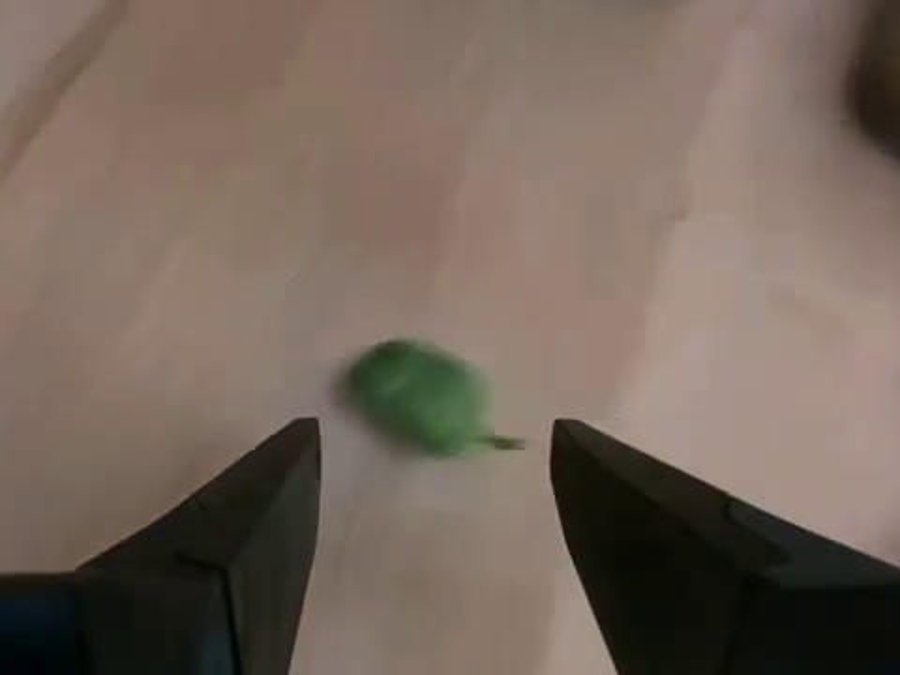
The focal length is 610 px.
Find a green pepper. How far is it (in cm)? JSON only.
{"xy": [419, 390], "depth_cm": 15.1}
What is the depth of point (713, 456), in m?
0.197
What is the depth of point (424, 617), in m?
0.162
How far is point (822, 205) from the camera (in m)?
0.233
